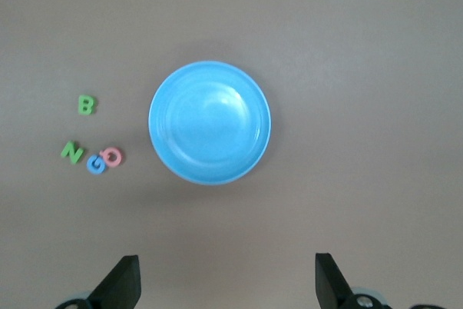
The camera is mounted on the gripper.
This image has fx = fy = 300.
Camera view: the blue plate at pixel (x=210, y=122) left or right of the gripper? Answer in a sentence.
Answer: Aligning the TCP with the blue plate at pixel (x=210, y=122) requires a shift to the left.
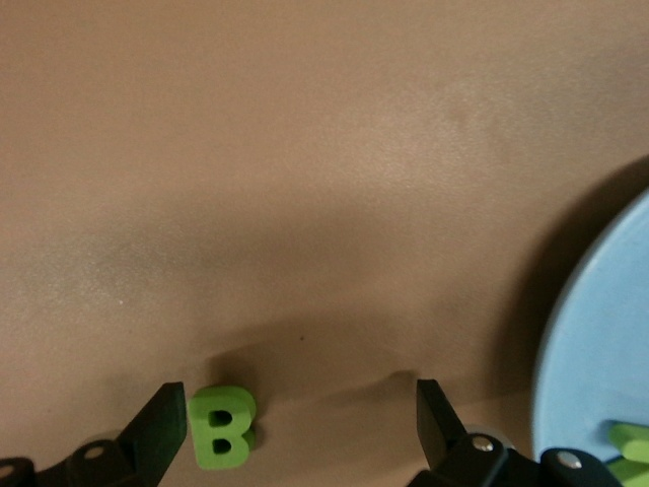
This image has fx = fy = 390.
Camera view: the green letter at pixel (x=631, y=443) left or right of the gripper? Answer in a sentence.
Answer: Aligning the TCP with the green letter at pixel (x=631, y=443) requires a shift to the right.
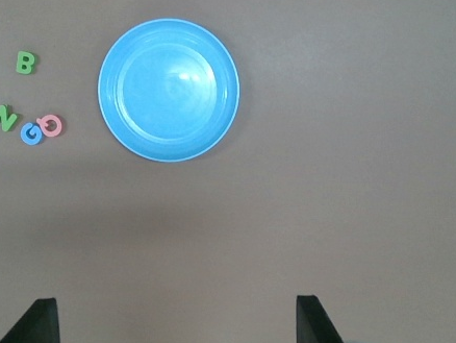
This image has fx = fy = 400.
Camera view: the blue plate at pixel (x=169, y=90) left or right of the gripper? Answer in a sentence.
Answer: Aligning the TCP with the blue plate at pixel (x=169, y=90) requires a shift to the left.
